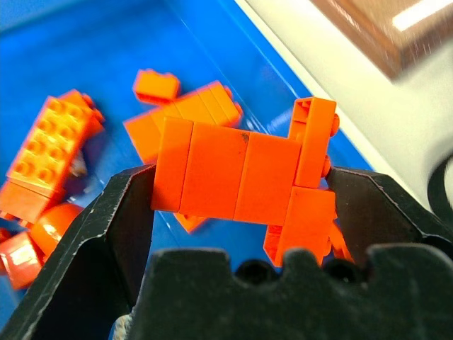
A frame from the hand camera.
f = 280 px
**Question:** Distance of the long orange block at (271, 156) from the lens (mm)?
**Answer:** 95 millimetres

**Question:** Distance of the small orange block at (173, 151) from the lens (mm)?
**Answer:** 93 millimetres

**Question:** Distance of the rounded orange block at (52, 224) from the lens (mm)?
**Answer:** 152 millimetres

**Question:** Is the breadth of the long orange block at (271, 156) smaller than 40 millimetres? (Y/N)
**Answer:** Y

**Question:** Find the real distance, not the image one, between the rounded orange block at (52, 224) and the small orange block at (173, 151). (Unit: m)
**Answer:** 0.104 metres

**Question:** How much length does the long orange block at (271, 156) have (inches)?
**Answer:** 1.2 inches

